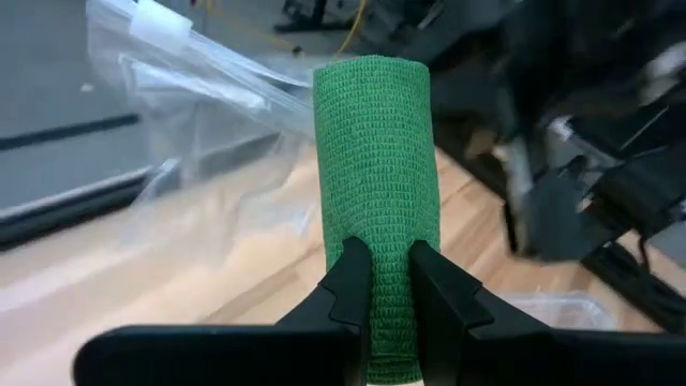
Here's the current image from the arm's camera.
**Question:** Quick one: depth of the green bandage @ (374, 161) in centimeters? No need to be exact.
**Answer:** Around 11 centimetres.

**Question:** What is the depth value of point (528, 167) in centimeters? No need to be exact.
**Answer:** Around 14 centimetres.

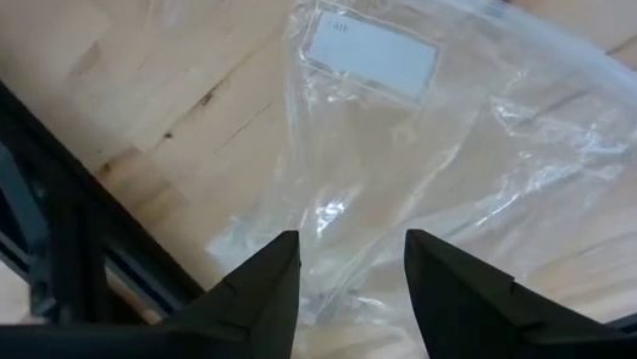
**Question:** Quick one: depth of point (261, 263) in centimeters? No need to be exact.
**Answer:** Around 8 centimetres.

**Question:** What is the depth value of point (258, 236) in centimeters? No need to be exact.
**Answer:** Around 22 centimetres.

